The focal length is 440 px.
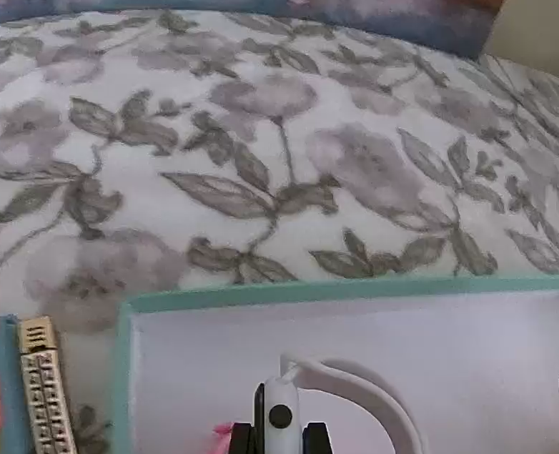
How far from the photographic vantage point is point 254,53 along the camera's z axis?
31.7cm

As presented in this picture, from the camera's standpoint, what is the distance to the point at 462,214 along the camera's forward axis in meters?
0.262

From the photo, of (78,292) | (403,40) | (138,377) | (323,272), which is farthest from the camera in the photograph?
(403,40)

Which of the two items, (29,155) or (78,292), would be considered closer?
(78,292)

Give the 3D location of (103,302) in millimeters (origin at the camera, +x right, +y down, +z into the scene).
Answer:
(-81, 32, 189)

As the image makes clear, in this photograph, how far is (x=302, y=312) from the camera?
0.189 meters

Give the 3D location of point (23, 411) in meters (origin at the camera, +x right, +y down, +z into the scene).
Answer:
(-0.102, 0.068, 0.141)

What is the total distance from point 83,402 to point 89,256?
0.234ft

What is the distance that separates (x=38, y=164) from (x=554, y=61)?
57.7 centimetres

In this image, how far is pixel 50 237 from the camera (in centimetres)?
20.2

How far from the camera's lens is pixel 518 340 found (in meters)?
0.213

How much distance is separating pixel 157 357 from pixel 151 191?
0.093 meters

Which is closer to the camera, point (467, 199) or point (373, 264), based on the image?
point (373, 264)

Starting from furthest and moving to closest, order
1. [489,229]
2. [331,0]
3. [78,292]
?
1. [331,0]
2. [489,229]
3. [78,292]

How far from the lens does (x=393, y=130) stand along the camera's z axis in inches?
11.56

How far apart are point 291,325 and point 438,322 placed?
75mm

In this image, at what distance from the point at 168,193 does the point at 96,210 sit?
3.9 cm

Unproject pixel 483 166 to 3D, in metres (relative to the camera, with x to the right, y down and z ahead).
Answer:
(0.147, -0.050, 0.295)

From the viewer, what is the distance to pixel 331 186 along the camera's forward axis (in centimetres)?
25.2

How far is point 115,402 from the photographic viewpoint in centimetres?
13.7

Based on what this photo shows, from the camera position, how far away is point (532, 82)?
41.1 cm

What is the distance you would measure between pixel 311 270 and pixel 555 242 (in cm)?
19.1

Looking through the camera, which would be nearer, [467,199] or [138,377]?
[138,377]
